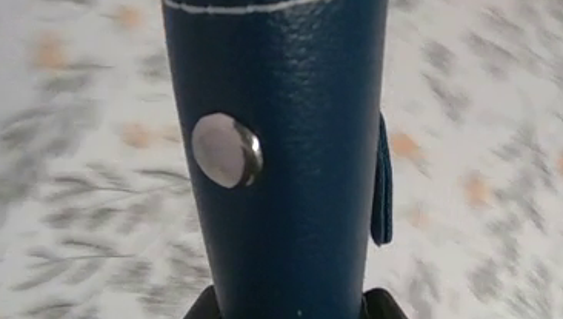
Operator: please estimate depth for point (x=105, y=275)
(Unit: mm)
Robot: About 311mm.
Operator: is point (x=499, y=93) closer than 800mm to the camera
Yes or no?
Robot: Yes.
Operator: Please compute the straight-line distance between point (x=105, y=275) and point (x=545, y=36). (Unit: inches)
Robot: About 11.7in.
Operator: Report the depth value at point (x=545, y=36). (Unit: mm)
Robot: About 413mm.
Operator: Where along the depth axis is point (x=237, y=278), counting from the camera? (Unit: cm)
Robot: About 6.8cm.
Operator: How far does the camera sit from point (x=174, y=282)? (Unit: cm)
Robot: About 31.7cm.
